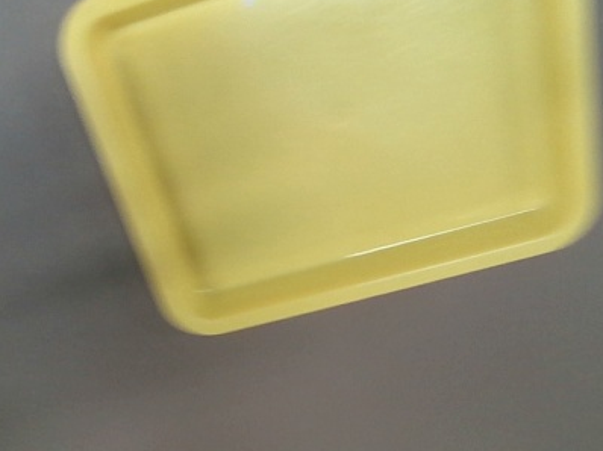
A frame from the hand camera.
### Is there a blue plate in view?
no

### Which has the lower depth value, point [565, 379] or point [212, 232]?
point [212, 232]

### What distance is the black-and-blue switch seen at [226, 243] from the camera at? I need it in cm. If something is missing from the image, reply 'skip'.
skip

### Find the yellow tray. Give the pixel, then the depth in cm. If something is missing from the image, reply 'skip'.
[349, 121], 43.8 centimeters

